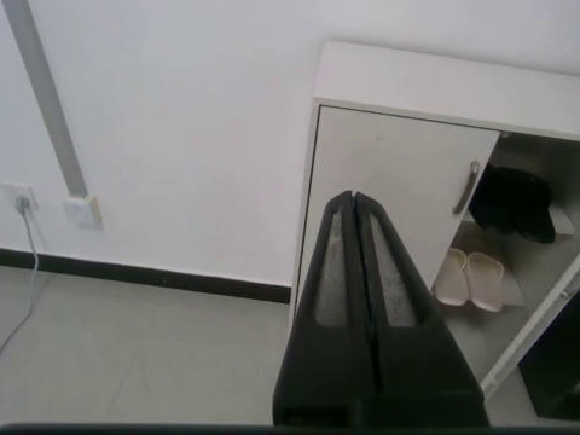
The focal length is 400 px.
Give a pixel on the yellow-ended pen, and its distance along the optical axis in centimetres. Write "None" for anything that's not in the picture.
None

Between the surface at (131, 195) and the surface at (32, 272), how much farther out is the latter? (Unit: centimetres)
20.4 centimetres more distance.

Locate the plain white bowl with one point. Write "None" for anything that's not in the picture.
None

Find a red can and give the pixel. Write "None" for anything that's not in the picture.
None

What's the as-the-crow-flies distance from the pale slippers at (480, 276) to the surface at (110, 402)? (Unit: centimetres)
Write "None" for anything that's not in the picture.
They're about 85.2 centimetres apart.

camera to the surface at (6, 51) distance pls
(Unit: centimetres)
I'd say 76.8 centimetres.

